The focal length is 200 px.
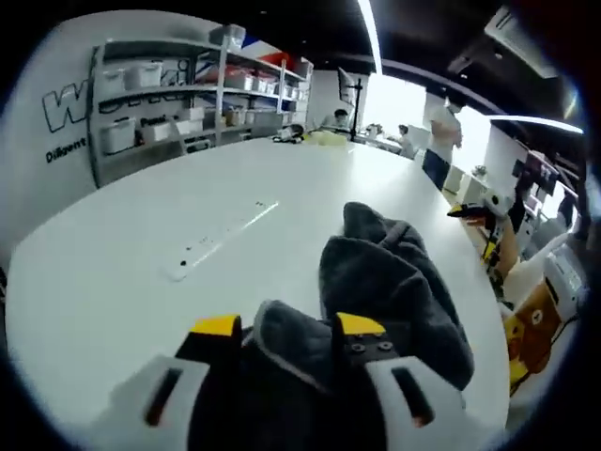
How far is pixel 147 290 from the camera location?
0.21m

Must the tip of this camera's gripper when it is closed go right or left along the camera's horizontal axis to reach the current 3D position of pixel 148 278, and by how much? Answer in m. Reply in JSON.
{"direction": "left", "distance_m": 0.220}

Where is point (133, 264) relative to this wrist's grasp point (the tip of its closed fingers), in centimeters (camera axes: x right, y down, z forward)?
(-27.0, 1.8, 11.8)

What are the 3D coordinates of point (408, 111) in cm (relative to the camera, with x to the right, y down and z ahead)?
(298.8, -297.3, 394.4)

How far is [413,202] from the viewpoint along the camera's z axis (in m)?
0.49

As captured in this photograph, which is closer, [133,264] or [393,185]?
[133,264]

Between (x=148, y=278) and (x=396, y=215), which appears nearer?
(x=148, y=278)

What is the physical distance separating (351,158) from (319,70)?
5.06m

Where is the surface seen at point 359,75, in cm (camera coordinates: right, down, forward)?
(168.2, -393.7, 393.9)

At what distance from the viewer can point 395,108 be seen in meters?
3.06

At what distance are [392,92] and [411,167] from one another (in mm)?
4940

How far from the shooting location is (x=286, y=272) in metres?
0.28

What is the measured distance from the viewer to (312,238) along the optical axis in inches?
13.96

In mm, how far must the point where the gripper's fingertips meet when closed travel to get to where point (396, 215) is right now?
416

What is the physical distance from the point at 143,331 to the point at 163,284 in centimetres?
8.2

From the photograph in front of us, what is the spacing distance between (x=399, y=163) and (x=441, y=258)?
0.58 meters

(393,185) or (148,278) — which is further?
(393,185)

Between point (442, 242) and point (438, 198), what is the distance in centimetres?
22.0

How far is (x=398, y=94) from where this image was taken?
3823 mm

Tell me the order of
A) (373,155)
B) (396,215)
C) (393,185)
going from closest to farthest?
1. (396,215)
2. (393,185)
3. (373,155)

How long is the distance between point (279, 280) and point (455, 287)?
31.1 centimetres

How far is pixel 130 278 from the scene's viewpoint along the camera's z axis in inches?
8.59

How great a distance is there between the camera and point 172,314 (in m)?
0.19

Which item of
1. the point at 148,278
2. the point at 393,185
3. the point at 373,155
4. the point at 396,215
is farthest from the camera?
the point at 373,155

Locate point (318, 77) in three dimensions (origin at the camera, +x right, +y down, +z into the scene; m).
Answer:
(0.619, -3.957, 4.230)

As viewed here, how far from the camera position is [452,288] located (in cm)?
25.1
